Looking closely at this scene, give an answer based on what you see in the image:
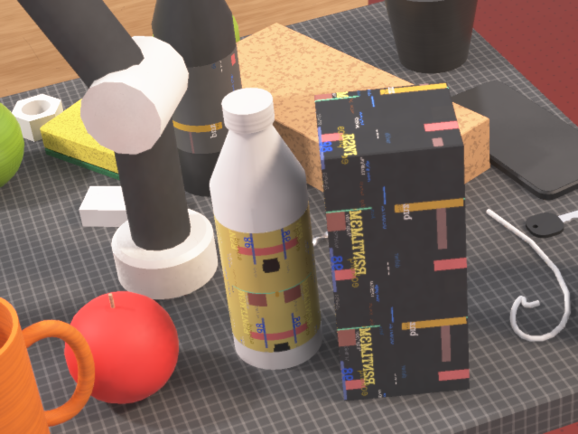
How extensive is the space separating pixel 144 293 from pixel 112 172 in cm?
16.6

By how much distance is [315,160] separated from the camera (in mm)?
1014

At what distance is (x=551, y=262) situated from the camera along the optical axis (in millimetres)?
925

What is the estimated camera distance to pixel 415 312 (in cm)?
79.8

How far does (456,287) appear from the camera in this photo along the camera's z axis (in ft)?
2.584

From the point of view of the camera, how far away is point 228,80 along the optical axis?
0.988m

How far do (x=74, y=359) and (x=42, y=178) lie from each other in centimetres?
28.9

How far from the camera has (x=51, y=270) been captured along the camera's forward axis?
979 millimetres

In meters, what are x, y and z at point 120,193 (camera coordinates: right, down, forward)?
(-0.129, -0.018, 1.024)

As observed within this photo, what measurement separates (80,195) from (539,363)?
0.399m

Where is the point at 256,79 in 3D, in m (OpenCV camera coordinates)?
(-0.026, -0.112, 1.085)

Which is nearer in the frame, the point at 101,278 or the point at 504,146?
the point at 101,278

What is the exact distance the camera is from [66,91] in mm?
1193

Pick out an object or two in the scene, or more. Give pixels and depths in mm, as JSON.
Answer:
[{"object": "key", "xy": [548, 223], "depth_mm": 963}, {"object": "bottle", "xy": [265, 238], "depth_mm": 807}]

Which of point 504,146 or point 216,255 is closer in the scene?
point 216,255

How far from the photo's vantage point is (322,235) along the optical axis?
0.976 meters

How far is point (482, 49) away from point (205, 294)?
0.392 metres

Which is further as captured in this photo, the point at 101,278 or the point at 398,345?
the point at 101,278
